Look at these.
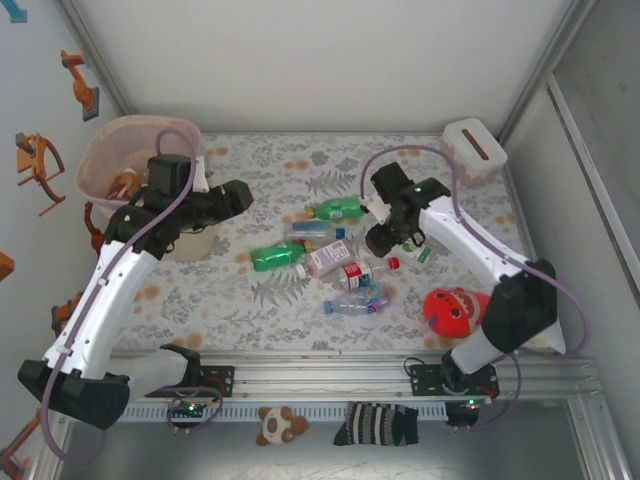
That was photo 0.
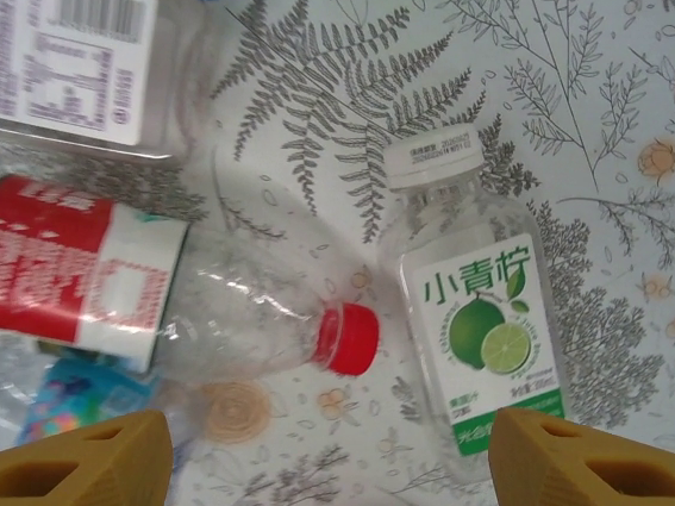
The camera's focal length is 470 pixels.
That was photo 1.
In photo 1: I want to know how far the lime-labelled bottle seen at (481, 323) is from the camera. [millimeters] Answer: I'd estimate 198 millimetres.
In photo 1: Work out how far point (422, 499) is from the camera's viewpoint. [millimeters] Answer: 261 millimetres or so.
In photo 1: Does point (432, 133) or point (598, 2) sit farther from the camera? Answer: Point (598, 2) is deeper.
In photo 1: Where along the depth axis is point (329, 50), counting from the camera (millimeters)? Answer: Point (329, 50) sits about 208 millimetres away.
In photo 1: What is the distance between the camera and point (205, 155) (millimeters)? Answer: Around 210 millimetres.
